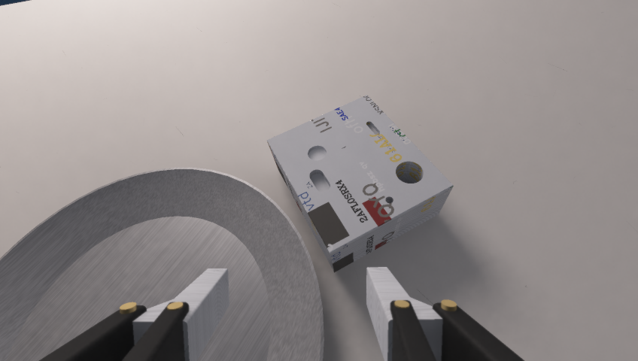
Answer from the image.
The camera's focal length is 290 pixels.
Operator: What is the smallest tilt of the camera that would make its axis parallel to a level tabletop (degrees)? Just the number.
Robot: 57
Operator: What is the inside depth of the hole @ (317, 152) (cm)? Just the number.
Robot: 0.3
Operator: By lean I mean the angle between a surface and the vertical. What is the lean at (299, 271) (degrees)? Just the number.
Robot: 60
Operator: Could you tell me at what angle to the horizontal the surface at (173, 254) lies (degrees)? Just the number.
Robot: 0
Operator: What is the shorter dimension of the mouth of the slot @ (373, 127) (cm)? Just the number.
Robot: 0.5
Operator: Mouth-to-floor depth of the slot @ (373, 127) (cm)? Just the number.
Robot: 0.3
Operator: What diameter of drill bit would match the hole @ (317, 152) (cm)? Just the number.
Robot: 1.4
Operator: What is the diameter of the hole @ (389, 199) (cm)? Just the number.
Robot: 0.5
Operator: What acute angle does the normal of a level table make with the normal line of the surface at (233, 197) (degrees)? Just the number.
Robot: 29
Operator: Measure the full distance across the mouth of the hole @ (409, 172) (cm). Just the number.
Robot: 1.9
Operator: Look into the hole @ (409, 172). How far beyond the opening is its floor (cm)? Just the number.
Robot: 2.4
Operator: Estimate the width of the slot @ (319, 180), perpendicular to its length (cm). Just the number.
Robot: 1.0
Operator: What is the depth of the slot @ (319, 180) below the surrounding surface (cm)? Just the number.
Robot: 0.6
